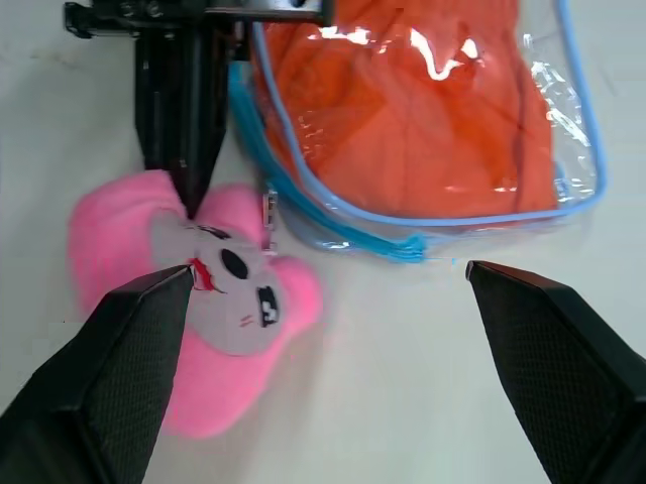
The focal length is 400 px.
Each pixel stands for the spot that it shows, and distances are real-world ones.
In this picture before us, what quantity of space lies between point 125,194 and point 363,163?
114 millimetres

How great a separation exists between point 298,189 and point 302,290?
4.9cm

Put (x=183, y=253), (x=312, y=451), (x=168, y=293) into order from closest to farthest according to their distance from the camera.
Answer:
(x=168, y=293) < (x=183, y=253) < (x=312, y=451)

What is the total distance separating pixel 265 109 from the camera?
0.190 m

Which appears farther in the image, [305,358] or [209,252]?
[305,358]

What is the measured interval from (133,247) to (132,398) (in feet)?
0.222

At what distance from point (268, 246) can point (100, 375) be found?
127 mm

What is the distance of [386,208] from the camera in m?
0.202

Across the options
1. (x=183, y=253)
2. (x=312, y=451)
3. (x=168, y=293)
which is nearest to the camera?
(x=168, y=293)

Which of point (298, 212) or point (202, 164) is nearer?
point (202, 164)

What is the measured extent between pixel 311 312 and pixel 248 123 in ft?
0.312

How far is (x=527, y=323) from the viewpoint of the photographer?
0.254 feet

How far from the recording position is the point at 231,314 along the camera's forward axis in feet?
0.449

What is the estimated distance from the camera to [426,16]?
0.224 m

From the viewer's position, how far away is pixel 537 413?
0.074 meters

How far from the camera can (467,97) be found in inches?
8.96

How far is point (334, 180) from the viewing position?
0.642 feet

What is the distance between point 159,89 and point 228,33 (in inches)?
1.42

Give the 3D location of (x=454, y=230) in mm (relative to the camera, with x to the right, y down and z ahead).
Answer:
(74, -6, 215)

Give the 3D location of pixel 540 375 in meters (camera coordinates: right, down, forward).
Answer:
(0.041, 0.025, 0.073)

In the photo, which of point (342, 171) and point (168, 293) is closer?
point (168, 293)

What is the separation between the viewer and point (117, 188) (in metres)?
0.132

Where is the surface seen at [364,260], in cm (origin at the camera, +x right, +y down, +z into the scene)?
(2.6, 1.0, 21.5)
